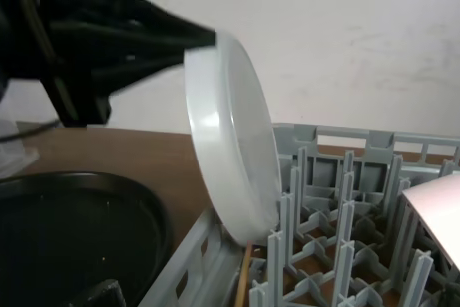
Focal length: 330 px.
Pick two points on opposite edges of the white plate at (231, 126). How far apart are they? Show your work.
True size ≈ 13.9 cm
Opposite edges: (214, 47), (255, 243)
Apparent size = √((255 − 214)² + (243 − 47)²) = 200 px
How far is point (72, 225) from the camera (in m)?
0.40
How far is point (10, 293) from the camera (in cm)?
31.0
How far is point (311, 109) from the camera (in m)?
0.61
